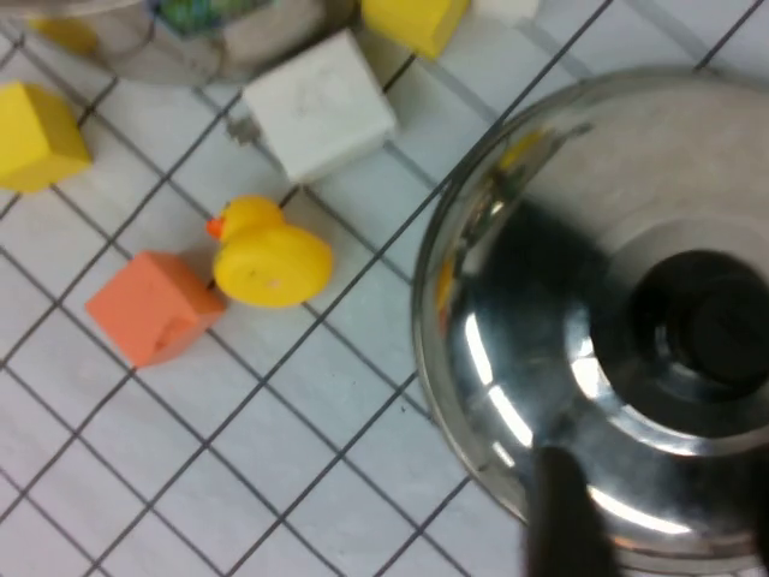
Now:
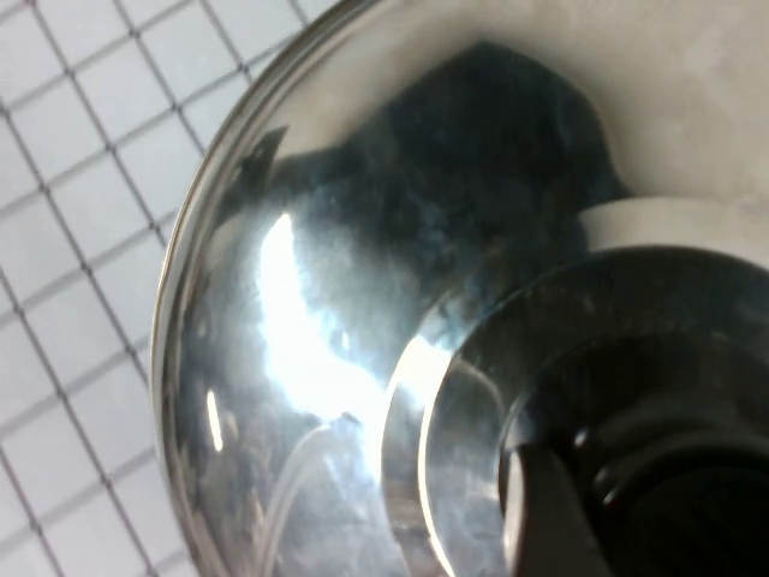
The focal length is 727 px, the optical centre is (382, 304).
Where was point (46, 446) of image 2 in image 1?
out of view
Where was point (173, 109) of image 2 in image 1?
out of view
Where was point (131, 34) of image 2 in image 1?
out of view
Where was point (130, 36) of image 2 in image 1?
out of view
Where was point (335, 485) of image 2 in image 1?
out of view
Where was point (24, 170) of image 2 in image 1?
out of view
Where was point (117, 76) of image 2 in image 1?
out of view
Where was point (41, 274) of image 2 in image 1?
out of view
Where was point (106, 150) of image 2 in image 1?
out of view
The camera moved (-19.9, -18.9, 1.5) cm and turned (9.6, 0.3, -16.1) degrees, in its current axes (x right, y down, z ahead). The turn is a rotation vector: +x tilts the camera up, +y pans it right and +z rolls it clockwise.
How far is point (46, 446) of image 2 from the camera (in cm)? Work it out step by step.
Same point in image 1: out of view, so can't triangulate
Depth ≈ 36.1 cm
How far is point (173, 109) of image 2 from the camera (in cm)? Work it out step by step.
Same point in image 1: out of view, so can't triangulate
Depth ≈ 38.6 cm
